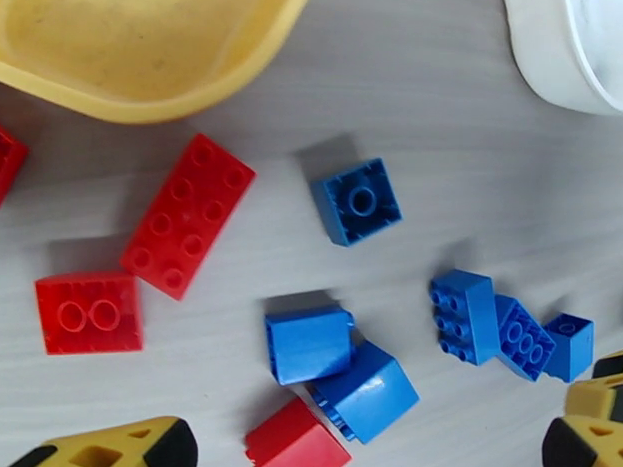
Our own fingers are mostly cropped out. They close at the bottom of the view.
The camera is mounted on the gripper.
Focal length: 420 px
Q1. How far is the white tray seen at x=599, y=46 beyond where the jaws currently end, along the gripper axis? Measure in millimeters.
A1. About 291 mm

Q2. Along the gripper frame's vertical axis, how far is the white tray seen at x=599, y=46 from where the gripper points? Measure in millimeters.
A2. 111 mm up

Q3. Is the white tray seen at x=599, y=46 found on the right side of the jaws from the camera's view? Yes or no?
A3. Yes

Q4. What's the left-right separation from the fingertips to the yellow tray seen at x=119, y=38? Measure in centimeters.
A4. 11.0 cm to the left

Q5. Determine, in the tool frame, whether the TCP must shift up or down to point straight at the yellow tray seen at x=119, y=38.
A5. Up

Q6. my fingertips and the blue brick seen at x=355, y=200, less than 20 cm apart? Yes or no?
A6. Yes

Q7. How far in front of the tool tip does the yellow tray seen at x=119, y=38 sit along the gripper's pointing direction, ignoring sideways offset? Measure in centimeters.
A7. About 11.9 cm

